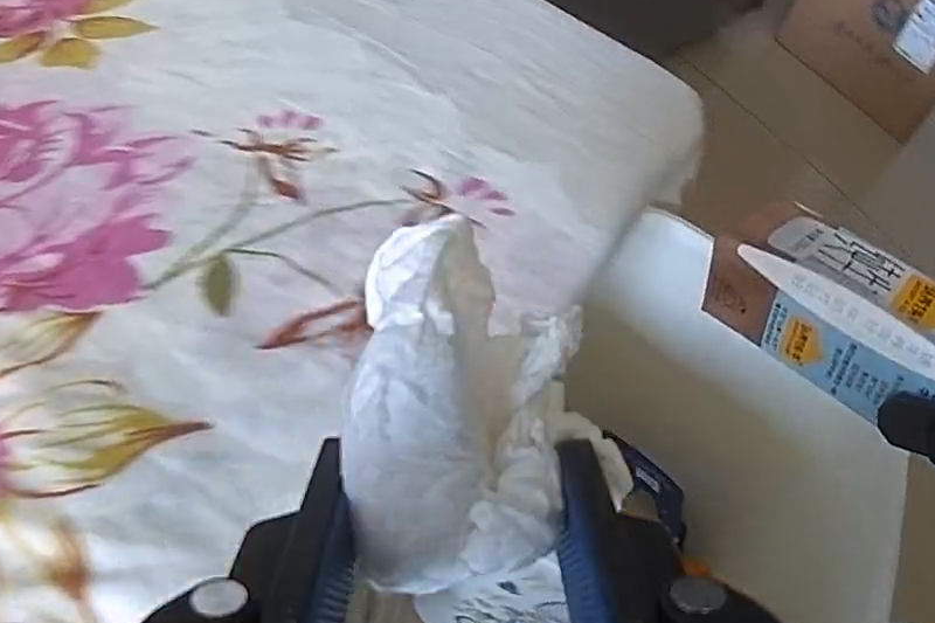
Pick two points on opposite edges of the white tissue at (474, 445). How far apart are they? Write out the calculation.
Real size: about 6.0 cm
Edges: (418, 225), (507, 574)
Size in the image = sqrt((507 - 418)^2 + (574 - 225)^2) = 360 px
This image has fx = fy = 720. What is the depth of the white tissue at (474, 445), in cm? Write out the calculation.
Depth = focal length * real size / size in the image = 720 * 6.0 / 360 = 12.0 cm
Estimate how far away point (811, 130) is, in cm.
103.1
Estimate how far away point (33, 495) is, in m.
0.18
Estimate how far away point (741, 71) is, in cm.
106.9
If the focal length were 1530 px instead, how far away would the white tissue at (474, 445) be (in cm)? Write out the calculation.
Depth = focal length * real size / size in the image = 1530 * 6.0 / 360 = 25.5 cm
